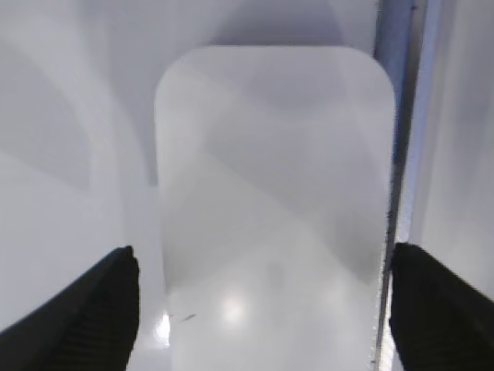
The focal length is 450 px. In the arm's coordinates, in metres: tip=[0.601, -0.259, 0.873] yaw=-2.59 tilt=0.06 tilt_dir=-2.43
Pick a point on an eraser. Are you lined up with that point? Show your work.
Eraser: at (276, 141)
Going straight down, the gripper lands at: (263, 266)
Gap right in the image ≈ 0.003 m
Gap up in the image ≈ 0.036 m
Image right, in the arm's axes = (cos(yaw), sin(yaw)) = (cos(-2.59), sin(-2.59)) = (-0.852, -0.524)
Image up, in the arm's axes = (-sin(yaw), cos(yaw)) = (0.524, -0.852)
Move = gap right × image right + gap up × image up = 0.003 × (-0.852, -0.524) + 0.036 × (0.524, -0.852) = (0.016, -0.032) m
Goal = tip + move = (0.601, -0.259) + (0.016, -0.032) = (0.617, -0.291) m
Length of the move = √(0.016² + (-0.032)²) = 0.036 m
Lined up (within 0.02 m)? 0.036 ≥ 0.02, so no
